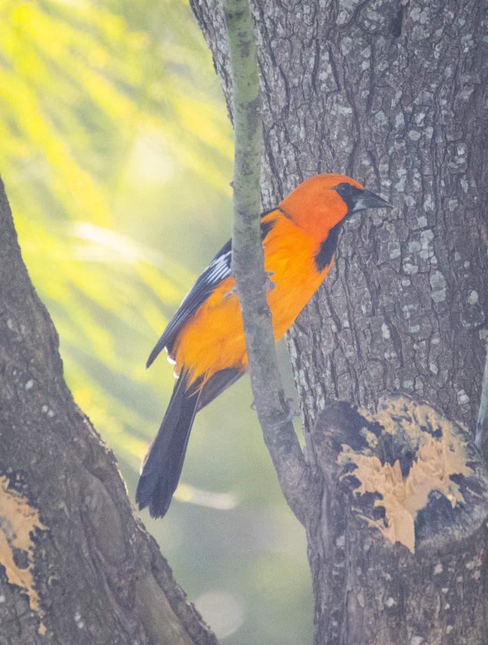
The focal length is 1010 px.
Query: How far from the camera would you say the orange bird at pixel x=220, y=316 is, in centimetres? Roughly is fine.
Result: The orange bird at pixel x=220, y=316 is at a depth of 61 cm.
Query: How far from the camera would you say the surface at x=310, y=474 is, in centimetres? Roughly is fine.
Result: The surface at x=310, y=474 is at a depth of 52 cm.
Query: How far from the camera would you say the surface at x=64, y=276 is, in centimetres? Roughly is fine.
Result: The surface at x=64, y=276 is at a depth of 69 cm.
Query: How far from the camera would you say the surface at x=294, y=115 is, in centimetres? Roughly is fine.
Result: The surface at x=294, y=115 is at a depth of 58 cm.
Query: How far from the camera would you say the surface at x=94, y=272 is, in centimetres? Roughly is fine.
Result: The surface at x=94, y=272 is at a depth of 72 cm.
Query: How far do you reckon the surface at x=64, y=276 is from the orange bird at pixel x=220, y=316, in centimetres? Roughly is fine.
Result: The 3D distance between the surface at x=64, y=276 and the orange bird at pixel x=220, y=316 comes to 14 cm.
